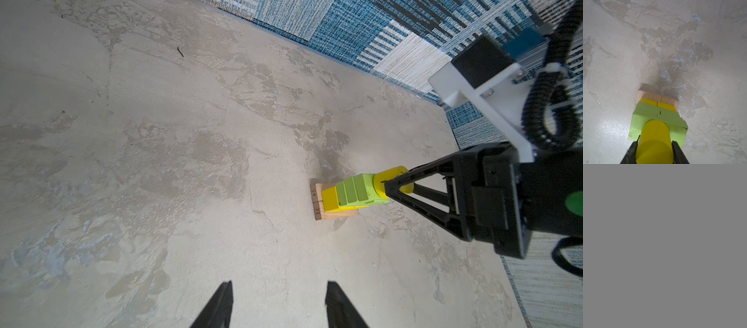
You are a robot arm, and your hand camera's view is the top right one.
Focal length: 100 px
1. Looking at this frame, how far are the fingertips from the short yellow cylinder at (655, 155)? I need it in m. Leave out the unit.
0.016
